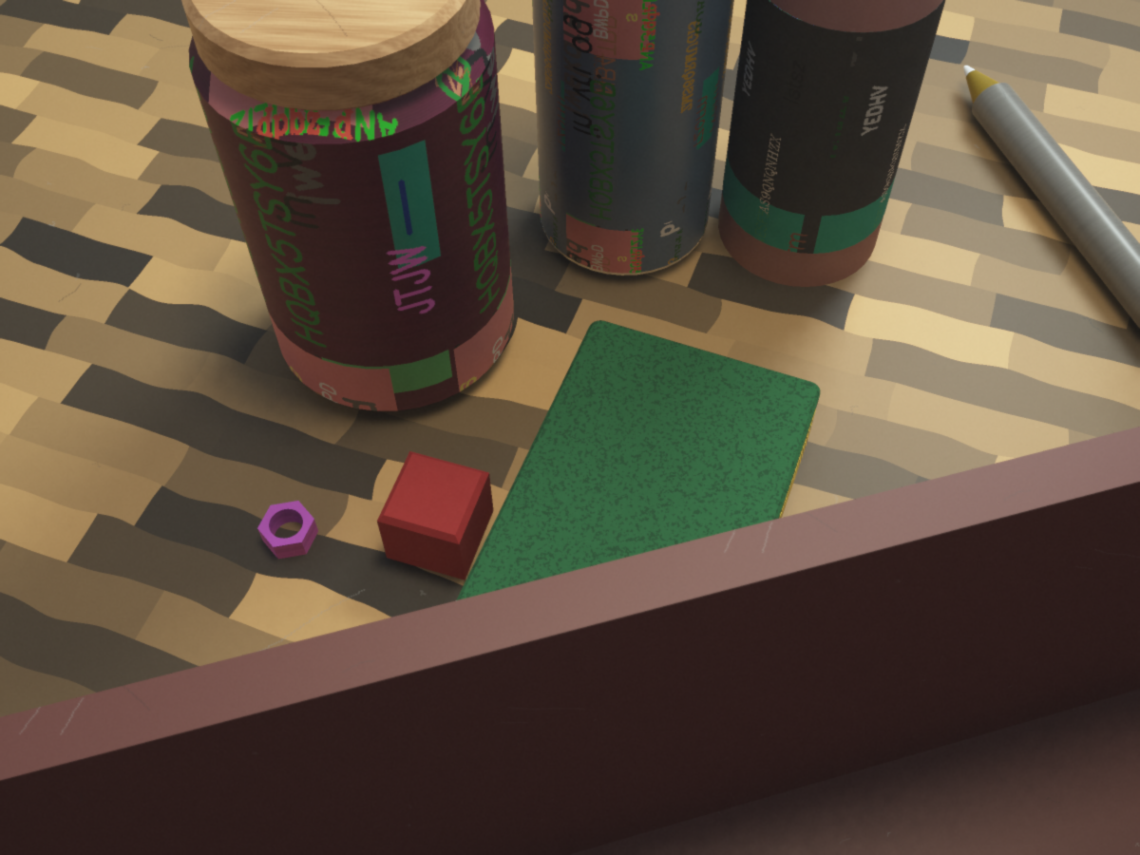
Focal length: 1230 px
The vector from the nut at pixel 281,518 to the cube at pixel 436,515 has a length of 5 centimeters.
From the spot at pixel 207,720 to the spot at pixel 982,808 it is 19 centimeters.
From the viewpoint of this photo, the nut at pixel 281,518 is 33 centimeters away.
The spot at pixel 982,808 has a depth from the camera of 28 centimeters.
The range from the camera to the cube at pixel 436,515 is 31 centimeters.
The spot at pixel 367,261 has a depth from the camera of 29 centimeters.
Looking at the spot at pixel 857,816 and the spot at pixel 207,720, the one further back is the spot at pixel 857,816.
